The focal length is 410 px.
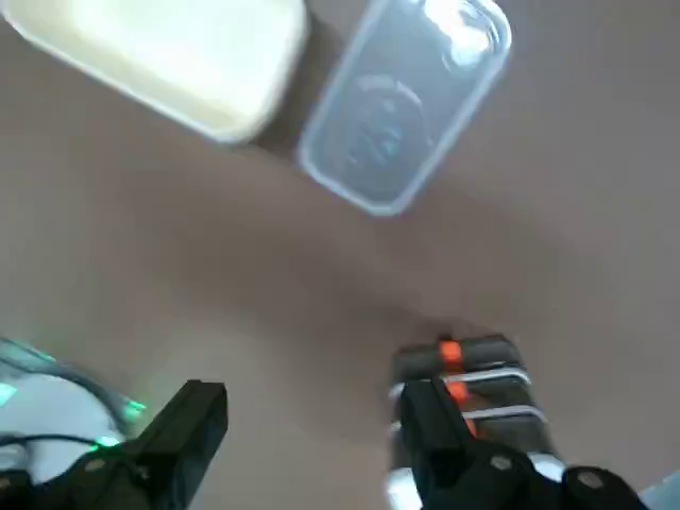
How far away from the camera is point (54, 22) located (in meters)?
0.303

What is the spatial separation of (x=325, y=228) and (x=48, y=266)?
33.4 centimetres

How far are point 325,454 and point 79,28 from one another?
52.4cm

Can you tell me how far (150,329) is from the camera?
0.492m

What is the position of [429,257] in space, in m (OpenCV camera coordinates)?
(0.085, -0.002, 0.406)

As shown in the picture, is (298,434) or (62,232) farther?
(298,434)

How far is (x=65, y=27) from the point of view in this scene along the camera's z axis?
311 mm

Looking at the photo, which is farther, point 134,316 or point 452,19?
point 134,316

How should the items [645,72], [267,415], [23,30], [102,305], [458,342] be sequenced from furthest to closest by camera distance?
[267,415] → [102,305] → [458,342] → [645,72] → [23,30]

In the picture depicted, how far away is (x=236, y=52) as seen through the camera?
319 millimetres

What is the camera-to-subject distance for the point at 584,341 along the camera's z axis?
16.58 inches

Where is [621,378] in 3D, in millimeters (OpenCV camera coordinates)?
(296, 127, 433)

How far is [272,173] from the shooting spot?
15.44 inches

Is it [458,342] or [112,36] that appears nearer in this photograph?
[112,36]

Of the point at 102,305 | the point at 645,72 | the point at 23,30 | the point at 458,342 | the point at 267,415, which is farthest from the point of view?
the point at 267,415

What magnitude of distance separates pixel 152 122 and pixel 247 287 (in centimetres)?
18.8

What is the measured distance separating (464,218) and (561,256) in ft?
0.327

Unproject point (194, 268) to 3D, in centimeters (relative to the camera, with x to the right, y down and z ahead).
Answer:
(-16.2, 1.0, 44.8)

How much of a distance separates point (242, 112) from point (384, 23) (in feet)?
0.438

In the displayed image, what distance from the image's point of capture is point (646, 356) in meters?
0.419

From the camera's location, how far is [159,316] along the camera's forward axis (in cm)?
48.2

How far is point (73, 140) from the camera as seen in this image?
0.404m

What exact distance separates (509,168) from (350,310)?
0.211 meters
